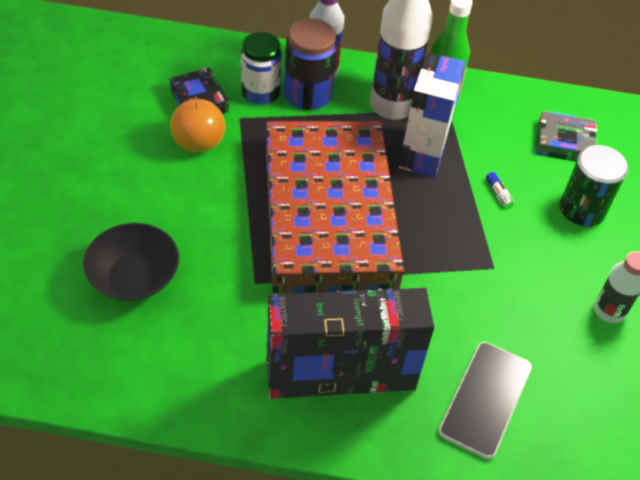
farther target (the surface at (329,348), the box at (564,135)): The box at (564,135).
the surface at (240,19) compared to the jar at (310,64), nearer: The jar at (310,64).
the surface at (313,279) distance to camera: 1.27 meters.
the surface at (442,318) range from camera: 1.28 meters.
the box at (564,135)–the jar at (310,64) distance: 0.43 meters.
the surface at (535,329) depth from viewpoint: 1.28 meters.
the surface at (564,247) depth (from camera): 1.38 meters.
